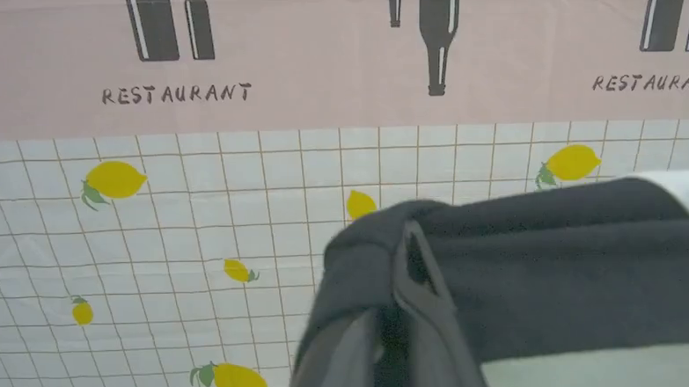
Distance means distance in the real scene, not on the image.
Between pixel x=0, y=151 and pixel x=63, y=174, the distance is 8 cm.
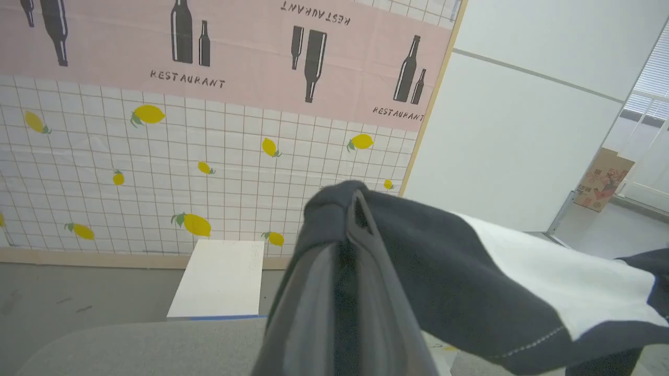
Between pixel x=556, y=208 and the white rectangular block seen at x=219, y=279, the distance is 178 cm.
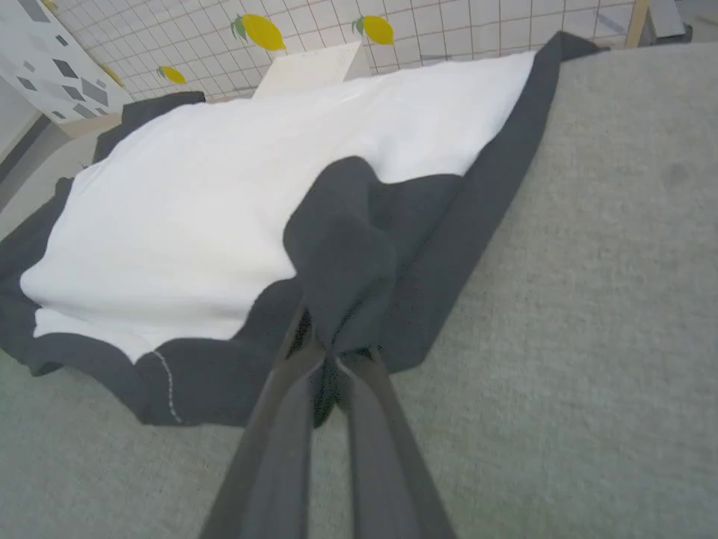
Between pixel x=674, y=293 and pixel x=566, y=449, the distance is 7 cm.
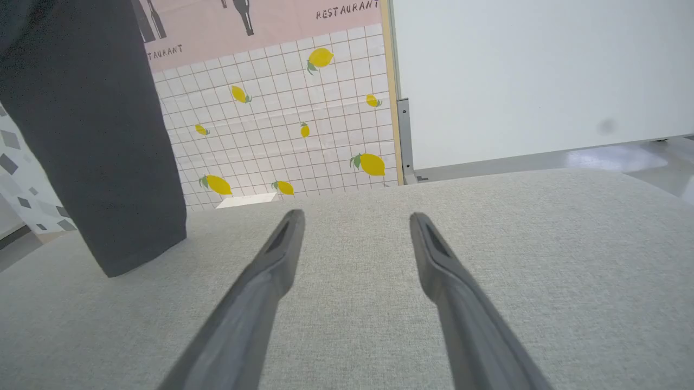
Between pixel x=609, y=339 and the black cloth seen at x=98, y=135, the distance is 48 cm.
